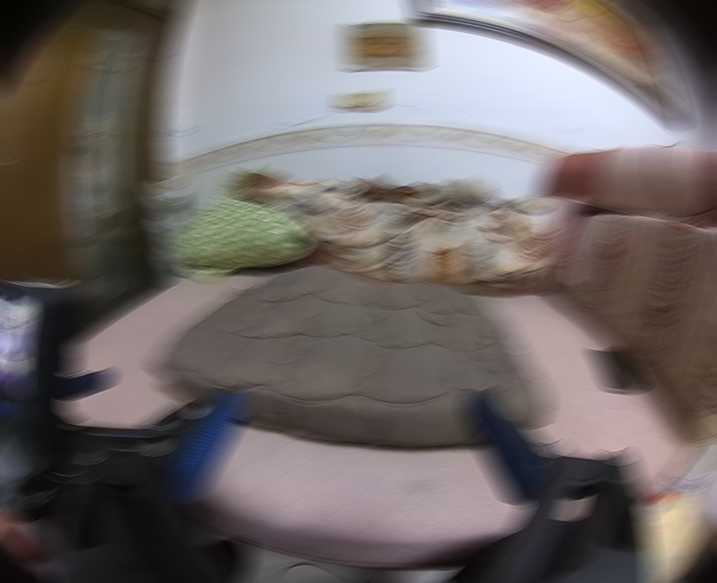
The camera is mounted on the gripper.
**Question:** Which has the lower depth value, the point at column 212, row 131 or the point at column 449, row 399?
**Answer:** The point at column 449, row 399.

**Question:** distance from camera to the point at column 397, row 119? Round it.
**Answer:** 93 cm.

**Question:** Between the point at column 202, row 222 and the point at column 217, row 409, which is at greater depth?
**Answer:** The point at column 202, row 222.

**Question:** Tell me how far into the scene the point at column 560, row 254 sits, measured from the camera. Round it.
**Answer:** 73 cm.

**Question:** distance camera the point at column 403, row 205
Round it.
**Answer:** 87 cm.

